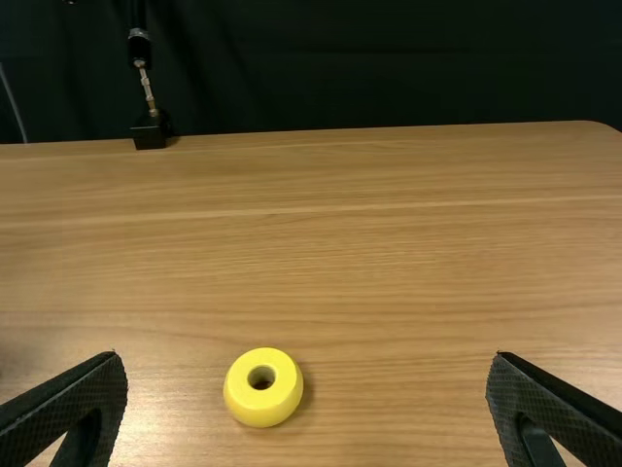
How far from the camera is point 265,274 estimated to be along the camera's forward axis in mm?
336

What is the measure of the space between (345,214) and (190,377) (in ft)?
0.747

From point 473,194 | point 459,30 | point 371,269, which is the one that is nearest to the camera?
point 371,269

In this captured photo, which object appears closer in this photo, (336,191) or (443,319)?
(443,319)

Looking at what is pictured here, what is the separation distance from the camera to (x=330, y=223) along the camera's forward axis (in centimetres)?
39.6

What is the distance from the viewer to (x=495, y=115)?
0.678m

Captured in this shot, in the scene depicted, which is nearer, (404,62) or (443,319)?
(443,319)

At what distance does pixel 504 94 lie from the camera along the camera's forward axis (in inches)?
25.90

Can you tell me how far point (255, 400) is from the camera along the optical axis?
219 millimetres

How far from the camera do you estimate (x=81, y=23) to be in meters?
0.618

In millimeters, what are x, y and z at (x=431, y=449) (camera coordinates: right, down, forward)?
(72, 122, 212)

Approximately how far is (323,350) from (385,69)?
54.4 cm

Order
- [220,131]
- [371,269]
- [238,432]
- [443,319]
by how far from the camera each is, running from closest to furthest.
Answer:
1. [238,432]
2. [443,319]
3. [371,269]
4. [220,131]

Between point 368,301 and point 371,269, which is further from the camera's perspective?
point 371,269

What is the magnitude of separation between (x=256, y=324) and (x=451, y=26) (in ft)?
1.916

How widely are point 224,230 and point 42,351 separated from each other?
0.186 metres

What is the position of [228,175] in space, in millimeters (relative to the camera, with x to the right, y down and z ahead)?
(-98, -77, 489)

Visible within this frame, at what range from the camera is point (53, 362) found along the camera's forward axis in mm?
270

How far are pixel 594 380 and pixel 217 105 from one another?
0.670 m

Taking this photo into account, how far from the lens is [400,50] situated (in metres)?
0.631

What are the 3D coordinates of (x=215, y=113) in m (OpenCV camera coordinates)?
(-0.169, -0.230, 0.711)

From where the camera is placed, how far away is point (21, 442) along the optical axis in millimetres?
63

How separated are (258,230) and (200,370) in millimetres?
166
